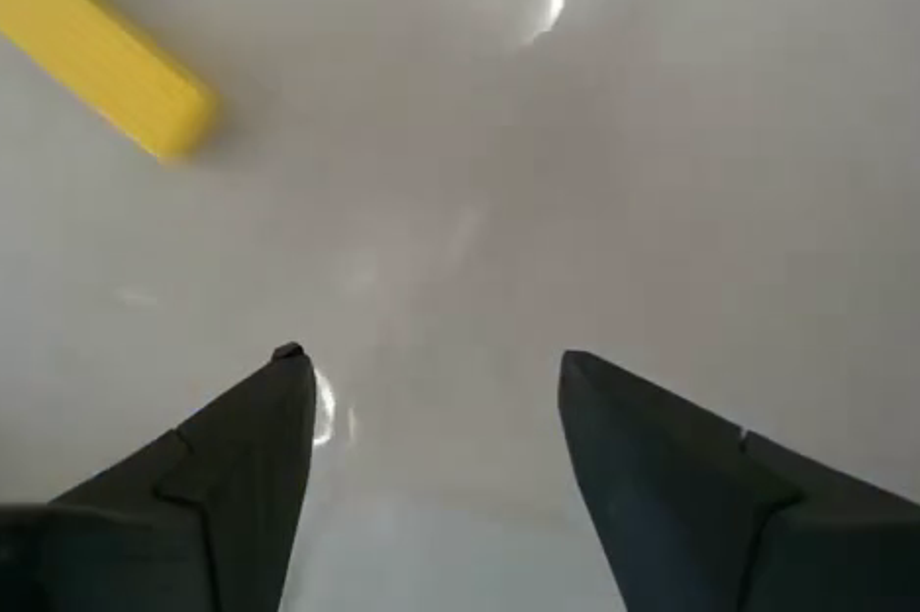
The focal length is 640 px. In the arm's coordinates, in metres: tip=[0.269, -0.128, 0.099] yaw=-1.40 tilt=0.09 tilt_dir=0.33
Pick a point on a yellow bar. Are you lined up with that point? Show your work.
Yellow bar: at (93, 48)
Spot straight below the gripper: (419, 242)
Gap right in the picture: about -0.100 m
Gap up in the picture: about 0.062 m
Picture right, in the arm's axes = (cos(yaw), sin(yaw)) = (cos(-1.40), sin(-1.40)) = (0.170, -0.985)
Picture up, in the arm's axes = (-sin(yaw), cos(yaw)) = (0.985, 0.170)
Move = gap right * picture right + gap up * picture up = -0.100 * (0.170, -0.985) + 0.062 * (0.985, 0.170) = (0.044, 0.109) m
Goal = tip + move = (0.269, -0.128) + (0.044, 0.109) = (0.313, -0.019) m
Length of the move = sqrt(0.044^2 + 0.109^2) = 0.118 m
Lined up (within 0.02 m)? 0.118 >= 0.02, so no
